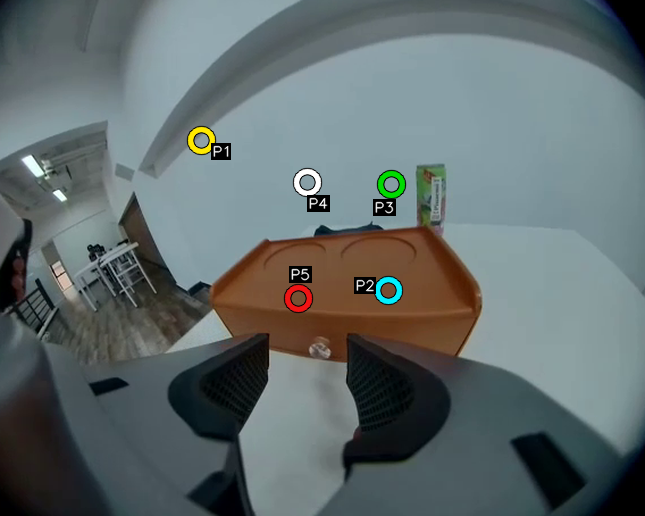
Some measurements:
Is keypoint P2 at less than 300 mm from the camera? yes
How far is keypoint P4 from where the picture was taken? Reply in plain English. The distance between the lens and keypoint P4 is 655 mm.
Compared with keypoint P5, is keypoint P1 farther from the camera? yes
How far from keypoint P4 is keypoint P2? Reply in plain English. In the real scene, keypoint P2 and keypoint P4 are separated by 624 mm, point to point.
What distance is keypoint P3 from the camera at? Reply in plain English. Seen from the camera, keypoint P3 lies at a depth of 540 mm.
